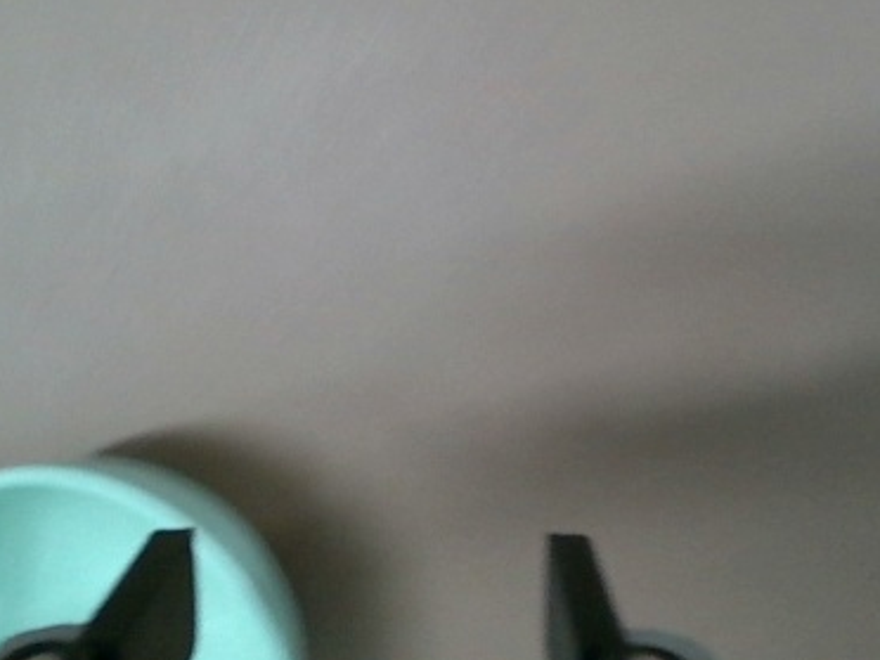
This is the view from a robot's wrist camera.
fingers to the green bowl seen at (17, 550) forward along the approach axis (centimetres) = 12.7
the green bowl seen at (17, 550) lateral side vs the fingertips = left
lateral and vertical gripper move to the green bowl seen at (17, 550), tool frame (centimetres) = 12.4 to the left and 5.4 down
